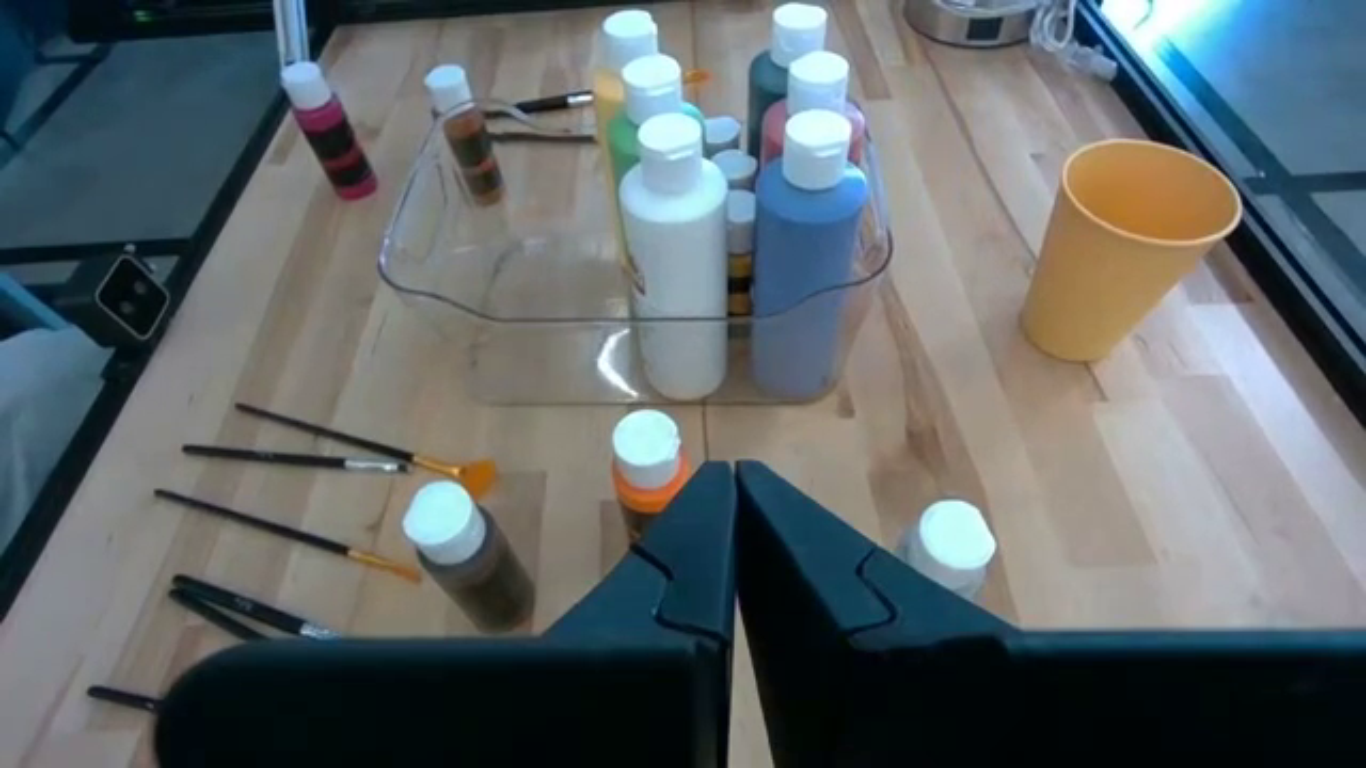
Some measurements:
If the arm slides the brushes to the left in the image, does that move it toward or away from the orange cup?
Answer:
away from
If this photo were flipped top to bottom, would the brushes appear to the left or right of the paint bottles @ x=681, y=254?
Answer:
left
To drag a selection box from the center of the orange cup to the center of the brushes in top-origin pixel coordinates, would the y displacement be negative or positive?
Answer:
positive
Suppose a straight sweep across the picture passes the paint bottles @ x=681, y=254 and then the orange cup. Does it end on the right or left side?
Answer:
right
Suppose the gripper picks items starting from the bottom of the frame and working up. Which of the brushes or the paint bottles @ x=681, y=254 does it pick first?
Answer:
the brushes
